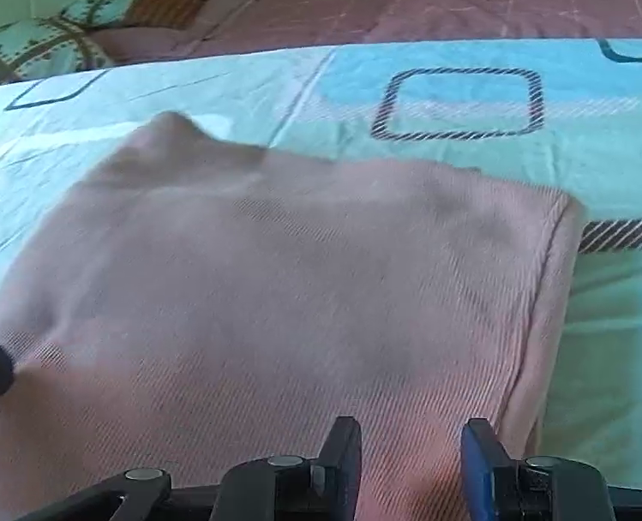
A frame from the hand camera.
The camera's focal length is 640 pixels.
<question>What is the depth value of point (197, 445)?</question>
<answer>about 166mm</answer>
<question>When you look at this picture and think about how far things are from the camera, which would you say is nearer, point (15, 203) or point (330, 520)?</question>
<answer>point (330, 520)</answer>
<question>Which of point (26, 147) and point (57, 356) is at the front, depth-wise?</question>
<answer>point (57, 356)</answer>
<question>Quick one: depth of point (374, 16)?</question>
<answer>about 1464mm</answer>
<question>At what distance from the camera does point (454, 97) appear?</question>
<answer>about 409mm</answer>
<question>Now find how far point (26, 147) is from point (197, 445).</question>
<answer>about 421mm</answer>
